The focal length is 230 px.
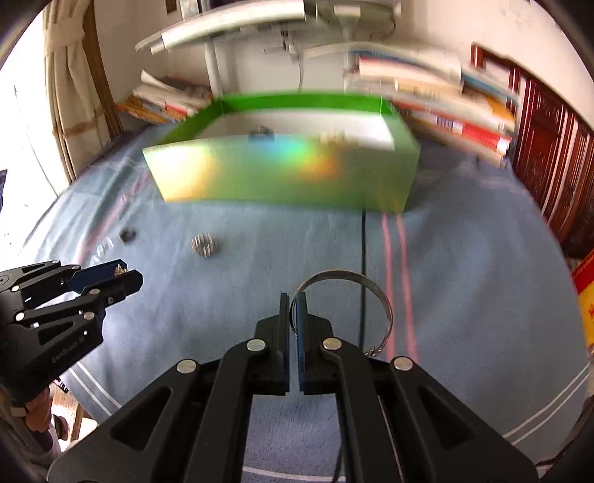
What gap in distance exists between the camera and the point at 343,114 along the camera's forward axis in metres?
0.316

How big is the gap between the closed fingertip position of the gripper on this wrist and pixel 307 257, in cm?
6.0

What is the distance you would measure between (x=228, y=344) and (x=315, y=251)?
0.326ft

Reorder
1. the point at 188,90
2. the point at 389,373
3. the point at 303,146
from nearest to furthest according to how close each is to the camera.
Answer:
the point at 389,373, the point at 303,146, the point at 188,90

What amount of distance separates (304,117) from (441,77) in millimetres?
231

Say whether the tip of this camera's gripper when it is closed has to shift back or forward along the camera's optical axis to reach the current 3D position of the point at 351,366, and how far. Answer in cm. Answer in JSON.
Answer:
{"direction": "back", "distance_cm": 6.5}

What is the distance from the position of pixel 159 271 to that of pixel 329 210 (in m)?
0.173

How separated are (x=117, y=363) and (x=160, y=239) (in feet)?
0.438

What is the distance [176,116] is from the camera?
1.538 feet

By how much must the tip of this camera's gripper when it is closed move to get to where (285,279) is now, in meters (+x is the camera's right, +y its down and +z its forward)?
(-0.008, -0.007, 0.042)

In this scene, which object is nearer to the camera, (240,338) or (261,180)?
(240,338)

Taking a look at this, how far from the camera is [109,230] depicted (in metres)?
0.228

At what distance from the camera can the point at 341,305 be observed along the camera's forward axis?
0.503 ft

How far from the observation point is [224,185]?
0.218 m

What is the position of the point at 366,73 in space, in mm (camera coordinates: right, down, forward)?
(107, -250, 260)

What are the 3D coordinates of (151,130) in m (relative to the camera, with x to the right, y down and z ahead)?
(-0.391, -0.306, 0.483)

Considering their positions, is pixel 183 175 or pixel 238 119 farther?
pixel 238 119

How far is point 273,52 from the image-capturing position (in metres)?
0.440

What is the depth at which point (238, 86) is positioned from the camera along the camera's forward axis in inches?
20.91

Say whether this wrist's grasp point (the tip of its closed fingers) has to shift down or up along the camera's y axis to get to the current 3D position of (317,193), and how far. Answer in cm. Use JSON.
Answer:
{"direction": "up", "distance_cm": 8.0}

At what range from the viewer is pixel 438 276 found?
159 millimetres

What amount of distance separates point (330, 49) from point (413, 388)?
37.6cm

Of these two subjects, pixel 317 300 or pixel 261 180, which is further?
pixel 261 180

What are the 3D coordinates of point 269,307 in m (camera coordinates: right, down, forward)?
(-0.017, 0.047, 0.157)

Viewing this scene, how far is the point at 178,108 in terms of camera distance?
17.92 inches

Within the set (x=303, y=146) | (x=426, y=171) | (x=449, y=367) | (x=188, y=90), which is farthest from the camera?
(x=188, y=90)

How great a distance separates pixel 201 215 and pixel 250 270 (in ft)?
0.314
